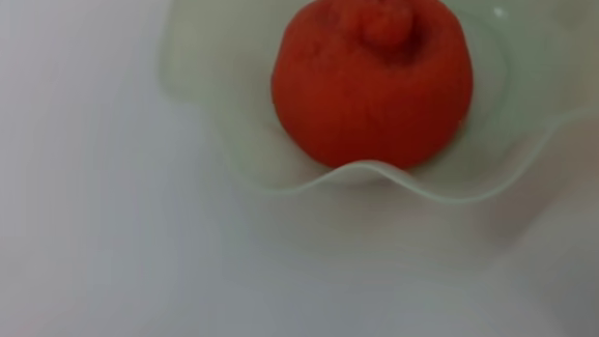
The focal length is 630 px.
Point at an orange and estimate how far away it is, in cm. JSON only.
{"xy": [372, 72], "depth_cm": 24.0}
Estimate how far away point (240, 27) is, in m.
0.293
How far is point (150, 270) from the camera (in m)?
0.272
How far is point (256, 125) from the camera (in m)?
0.277
